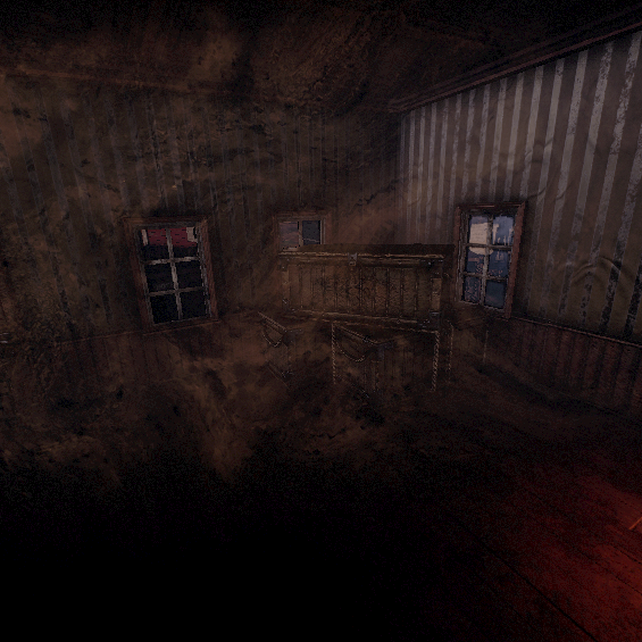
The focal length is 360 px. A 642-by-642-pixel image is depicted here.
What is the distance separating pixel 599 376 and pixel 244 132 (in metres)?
5.35

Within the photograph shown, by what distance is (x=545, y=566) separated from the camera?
2427 mm

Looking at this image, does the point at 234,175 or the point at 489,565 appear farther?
the point at 234,175

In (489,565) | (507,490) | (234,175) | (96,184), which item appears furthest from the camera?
(234,175)

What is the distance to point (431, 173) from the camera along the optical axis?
19.0ft

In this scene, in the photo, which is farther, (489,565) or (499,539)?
(499,539)

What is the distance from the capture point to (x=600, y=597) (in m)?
2.24

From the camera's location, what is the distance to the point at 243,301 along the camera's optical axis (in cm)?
558

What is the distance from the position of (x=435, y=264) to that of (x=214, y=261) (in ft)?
10.0

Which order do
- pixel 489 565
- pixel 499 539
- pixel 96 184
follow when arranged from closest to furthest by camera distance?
pixel 489 565 → pixel 499 539 → pixel 96 184

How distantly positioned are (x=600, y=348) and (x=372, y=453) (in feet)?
9.36

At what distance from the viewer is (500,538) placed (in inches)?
104

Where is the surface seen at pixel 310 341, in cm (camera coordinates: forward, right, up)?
(489, -14, -28)

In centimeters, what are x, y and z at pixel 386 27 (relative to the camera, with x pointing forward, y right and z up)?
(358, 63, 284)

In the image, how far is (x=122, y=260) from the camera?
15.1ft

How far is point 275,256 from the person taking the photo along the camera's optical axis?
5.58 meters

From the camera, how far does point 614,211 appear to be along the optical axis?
3875mm

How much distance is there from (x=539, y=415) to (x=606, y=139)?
2.97 m

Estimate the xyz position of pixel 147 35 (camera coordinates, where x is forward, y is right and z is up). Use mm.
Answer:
(3462, -1670, 2730)

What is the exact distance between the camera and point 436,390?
4770mm

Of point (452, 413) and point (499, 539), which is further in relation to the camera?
point (452, 413)

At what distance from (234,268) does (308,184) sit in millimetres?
1749

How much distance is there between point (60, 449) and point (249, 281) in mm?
3140
